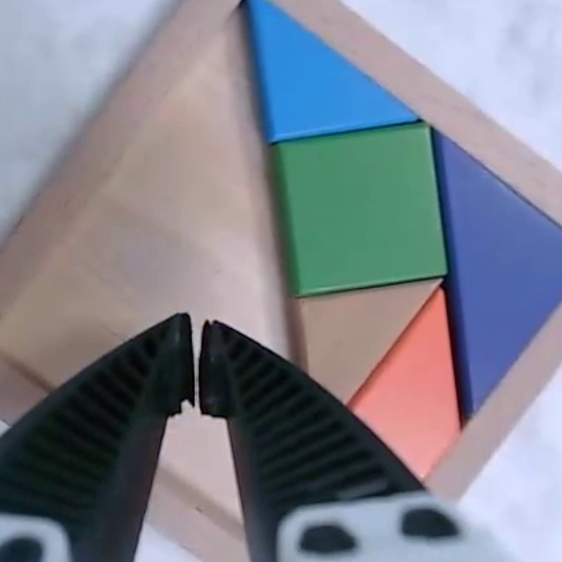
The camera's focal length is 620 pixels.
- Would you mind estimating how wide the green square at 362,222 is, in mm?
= 35
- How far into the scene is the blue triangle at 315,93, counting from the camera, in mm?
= 139
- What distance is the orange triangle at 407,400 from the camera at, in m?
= 0.14
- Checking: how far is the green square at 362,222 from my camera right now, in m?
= 0.14
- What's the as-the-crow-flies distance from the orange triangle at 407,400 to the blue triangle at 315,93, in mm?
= 73
